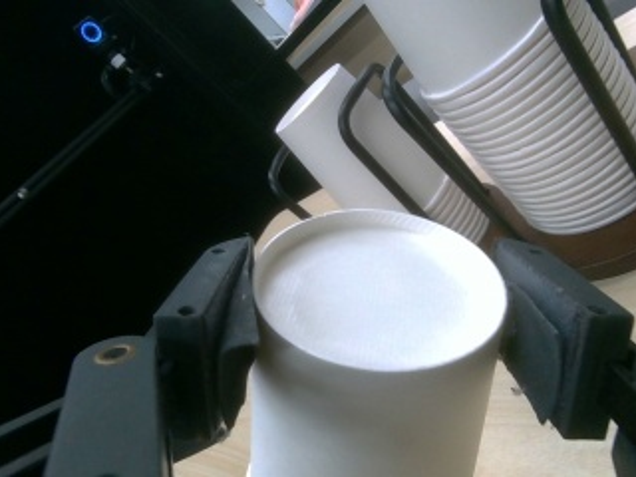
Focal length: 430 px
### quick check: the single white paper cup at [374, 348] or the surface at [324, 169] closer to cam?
the single white paper cup at [374, 348]

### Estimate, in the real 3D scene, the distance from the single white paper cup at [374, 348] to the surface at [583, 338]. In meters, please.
0.03 meters

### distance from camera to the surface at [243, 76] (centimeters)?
135 centimeters

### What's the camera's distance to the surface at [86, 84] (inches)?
45 inches

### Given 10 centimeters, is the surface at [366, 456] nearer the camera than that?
yep

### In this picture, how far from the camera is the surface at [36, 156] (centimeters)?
107 centimeters

